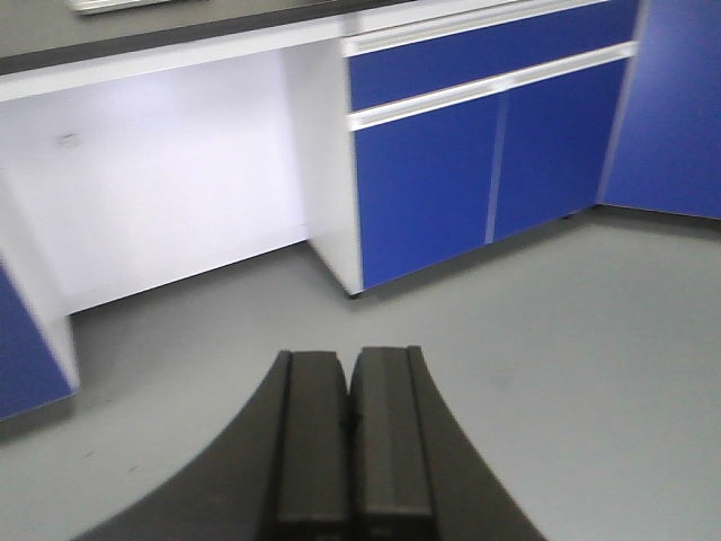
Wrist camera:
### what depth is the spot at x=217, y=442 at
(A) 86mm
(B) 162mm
(A)

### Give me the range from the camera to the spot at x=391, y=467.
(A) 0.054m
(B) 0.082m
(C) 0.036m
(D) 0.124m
(B)

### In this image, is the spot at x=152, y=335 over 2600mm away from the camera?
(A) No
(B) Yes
(A)

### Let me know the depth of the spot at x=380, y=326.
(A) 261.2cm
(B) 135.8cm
(B)

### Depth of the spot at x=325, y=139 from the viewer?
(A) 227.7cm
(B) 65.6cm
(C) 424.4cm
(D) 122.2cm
(D)

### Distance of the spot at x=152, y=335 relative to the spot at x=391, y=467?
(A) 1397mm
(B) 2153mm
(A)

